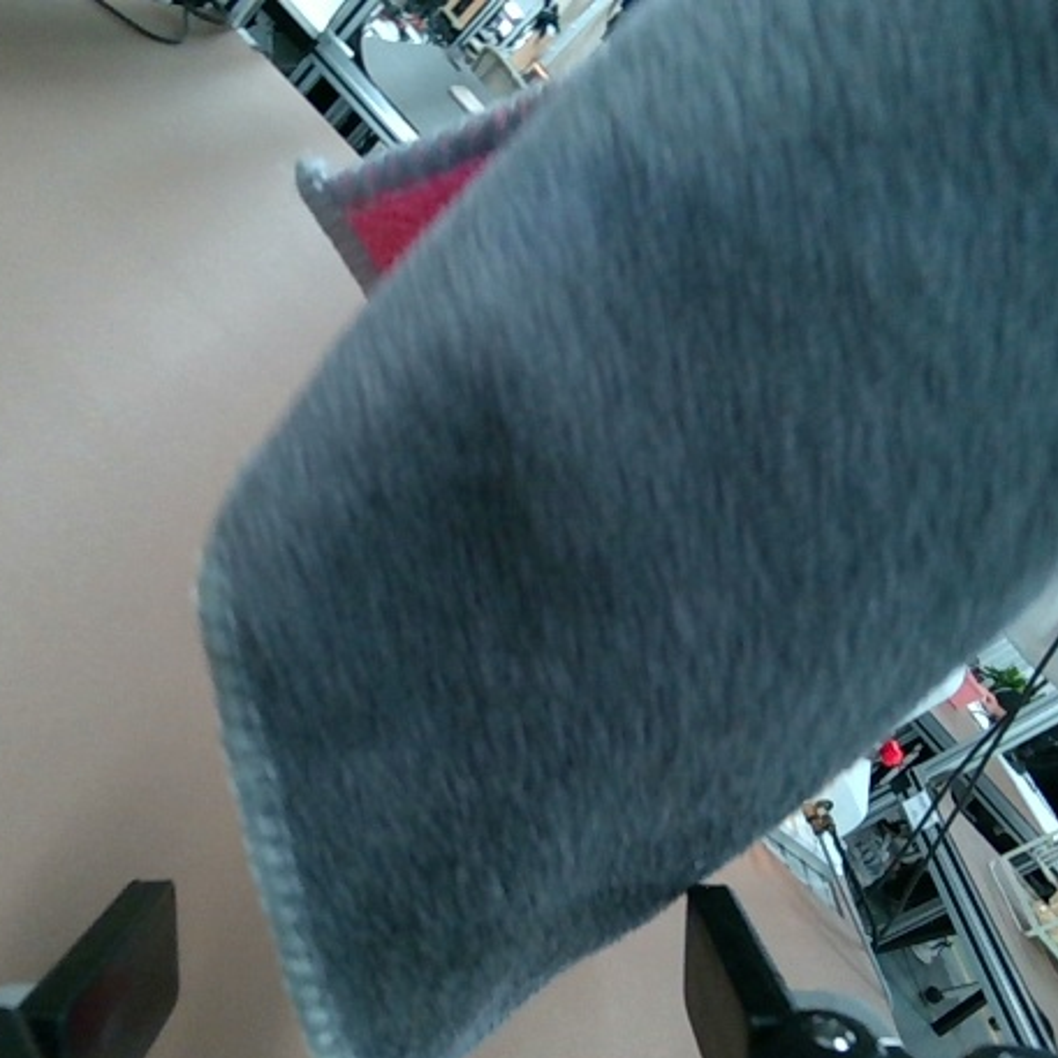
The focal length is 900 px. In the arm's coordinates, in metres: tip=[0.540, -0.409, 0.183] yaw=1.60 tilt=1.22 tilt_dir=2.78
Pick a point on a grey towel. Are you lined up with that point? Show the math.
Grey towel: pixel (716, 531)
Where the gripper would land, going straight down: (434, 904)
Gap right in the image ≈ -0.028 m (measured in the arm's xy plane; from this camera angle, the point appears right of the landing spot)
Gap up in the image ≈ 0.002 m
Image right, in the arm's axes = (cos(yaw), sin(yaw)) = (cos(1.60), sin(1.60)) = (-0.029, 1.000)
Image up, in the arm's axes = (-sin(yaw), cos(yaw)) = (-1.000, -0.029)
Move = gap right * image right + gap up * image up = -0.028 * (-0.029, 1.000) + 0.002 * (-1.000, -0.029) = (-0.001, -0.028) m
Target = tip + move = (0.540, -0.409) + (-0.001, -0.028) = (0.539, -0.437) m
Length of the move = sqrt((-0.001)^2 + (-0.028)^2) = 0.028 m
Lined up (within 0.02 m)? 0.028 >= 0.02, so no
